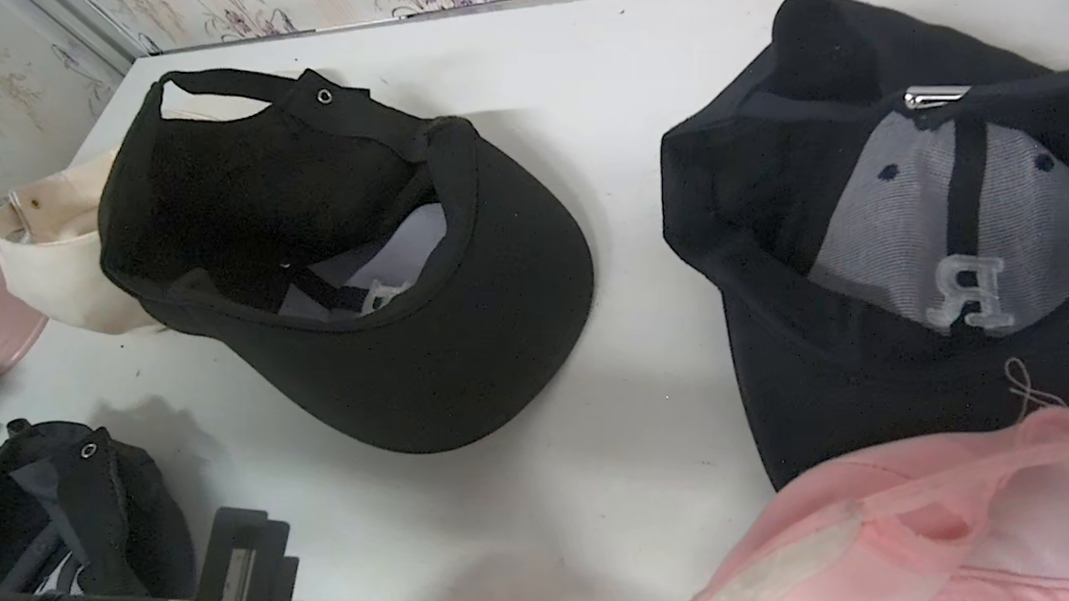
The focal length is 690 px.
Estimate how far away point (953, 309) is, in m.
0.29
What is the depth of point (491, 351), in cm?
35.9
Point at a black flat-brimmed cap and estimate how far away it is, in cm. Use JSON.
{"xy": [408, 352], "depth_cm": 34.9}
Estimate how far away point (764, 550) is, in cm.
21.5
